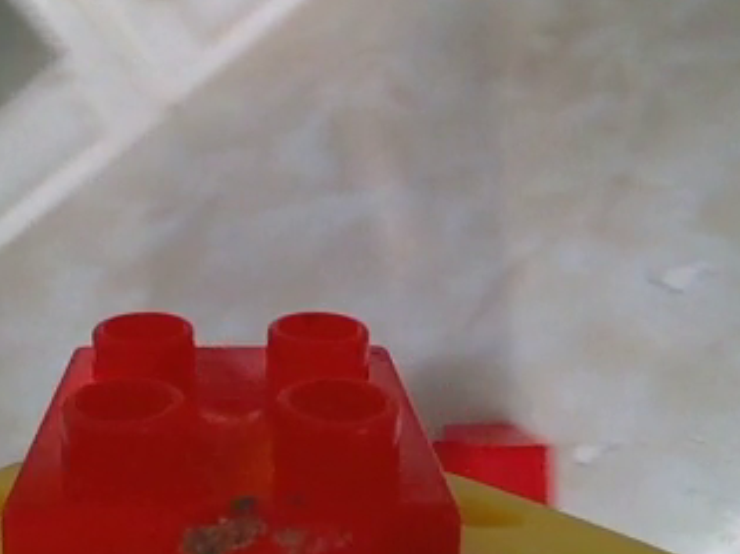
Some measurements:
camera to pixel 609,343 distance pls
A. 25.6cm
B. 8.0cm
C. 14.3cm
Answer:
A
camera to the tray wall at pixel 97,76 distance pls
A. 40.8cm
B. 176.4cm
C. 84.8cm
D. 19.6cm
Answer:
D
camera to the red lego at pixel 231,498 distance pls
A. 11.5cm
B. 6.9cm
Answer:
B
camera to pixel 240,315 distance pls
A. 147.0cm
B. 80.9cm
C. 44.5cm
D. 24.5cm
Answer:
D
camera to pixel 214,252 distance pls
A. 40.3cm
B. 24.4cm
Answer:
B
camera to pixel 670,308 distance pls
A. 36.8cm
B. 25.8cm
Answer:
B
